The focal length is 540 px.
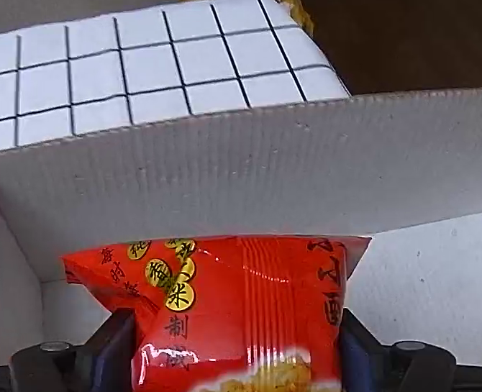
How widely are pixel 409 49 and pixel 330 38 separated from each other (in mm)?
231

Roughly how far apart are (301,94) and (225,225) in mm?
127

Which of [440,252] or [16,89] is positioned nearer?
[440,252]

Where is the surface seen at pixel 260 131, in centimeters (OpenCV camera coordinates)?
(0.7, -2.3, 19.2)

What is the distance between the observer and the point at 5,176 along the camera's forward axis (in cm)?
17.6

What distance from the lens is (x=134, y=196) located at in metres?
0.204

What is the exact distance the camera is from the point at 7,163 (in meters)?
0.172

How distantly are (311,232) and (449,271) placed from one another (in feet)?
0.252

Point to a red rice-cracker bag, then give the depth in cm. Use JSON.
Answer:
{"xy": [238, 323], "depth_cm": 11.5}

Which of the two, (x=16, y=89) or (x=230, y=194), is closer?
(x=230, y=194)

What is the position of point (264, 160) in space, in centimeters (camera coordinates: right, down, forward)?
(0.9, -1.3, 20.5)

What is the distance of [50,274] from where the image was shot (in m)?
0.240

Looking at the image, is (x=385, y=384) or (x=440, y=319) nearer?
(x=385, y=384)

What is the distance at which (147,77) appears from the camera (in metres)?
0.328

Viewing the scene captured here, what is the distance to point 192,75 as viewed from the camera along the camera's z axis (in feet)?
1.083

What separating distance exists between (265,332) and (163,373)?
24 millimetres

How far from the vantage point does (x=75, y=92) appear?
0.319 meters

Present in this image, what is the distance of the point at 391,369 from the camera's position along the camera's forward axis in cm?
9.7
